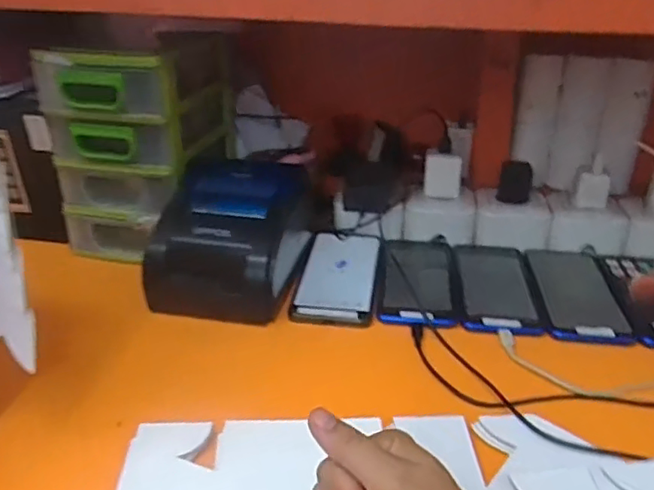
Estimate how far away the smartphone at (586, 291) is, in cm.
60.2
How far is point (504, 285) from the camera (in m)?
0.604
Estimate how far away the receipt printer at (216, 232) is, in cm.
60.5
